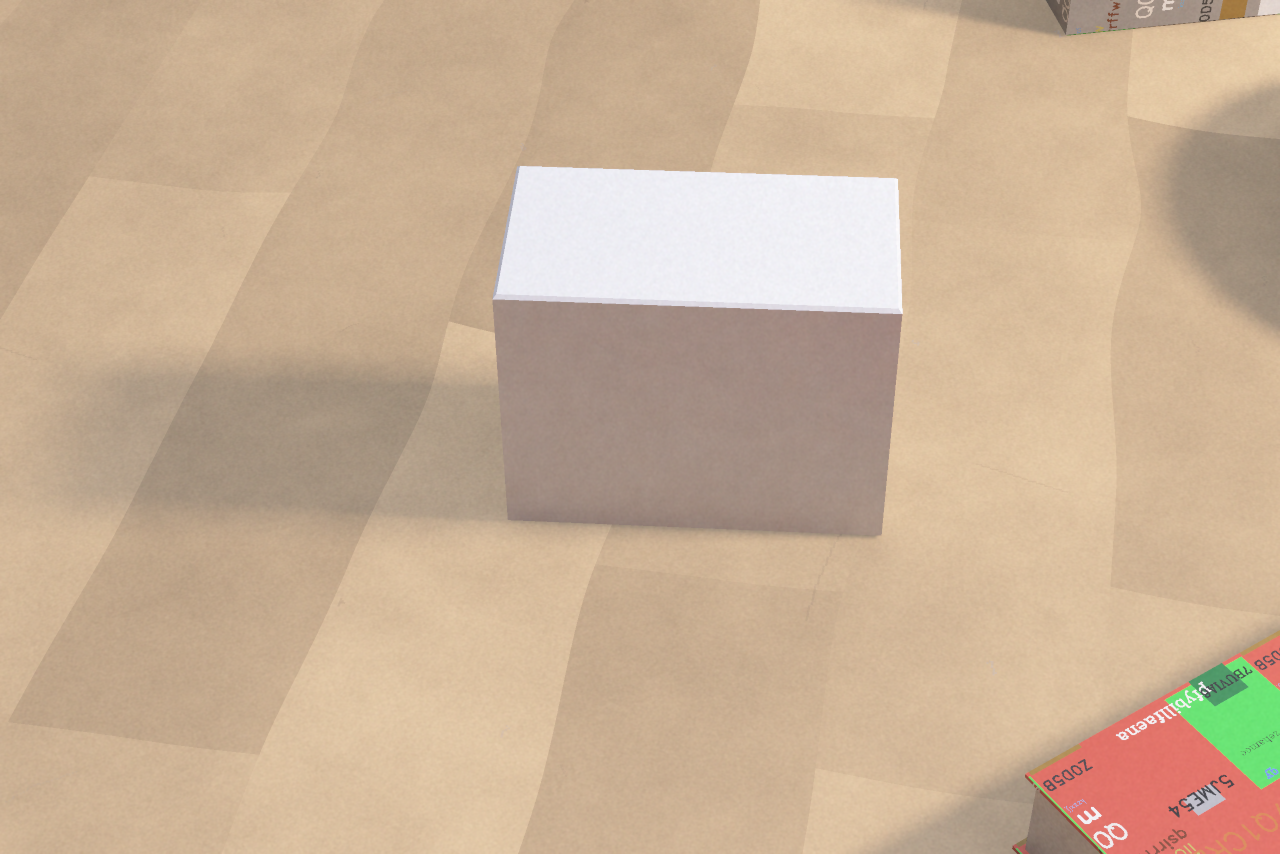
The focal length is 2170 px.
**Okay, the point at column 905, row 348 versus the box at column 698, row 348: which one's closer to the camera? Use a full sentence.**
Measured from the camera, the closer of the point at column 905, row 348 and the box at column 698, row 348 is the box at column 698, row 348.

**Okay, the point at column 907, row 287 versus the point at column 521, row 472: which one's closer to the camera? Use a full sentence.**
Measured from the camera, the closer of the point at column 907, row 287 and the point at column 521, row 472 is the point at column 521, row 472.

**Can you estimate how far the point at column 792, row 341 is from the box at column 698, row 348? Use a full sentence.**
A straight line from the box at column 698, row 348 to the point at column 792, row 341 would be 0.020 m long.

